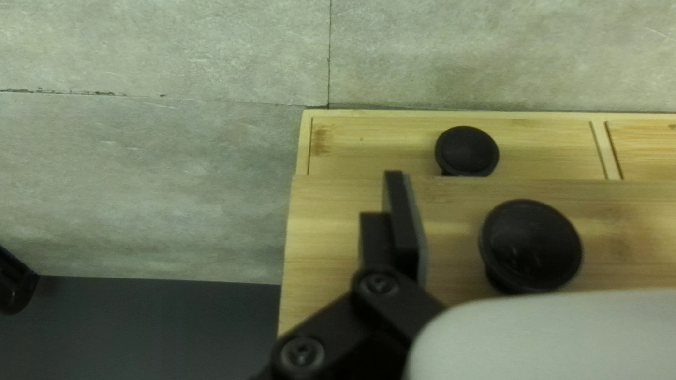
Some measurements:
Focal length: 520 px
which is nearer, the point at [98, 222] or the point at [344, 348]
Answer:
the point at [344, 348]
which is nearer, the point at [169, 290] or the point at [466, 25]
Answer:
the point at [466, 25]
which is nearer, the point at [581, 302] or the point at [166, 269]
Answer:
the point at [581, 302]
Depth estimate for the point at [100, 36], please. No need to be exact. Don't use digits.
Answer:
twenty-six centimetres
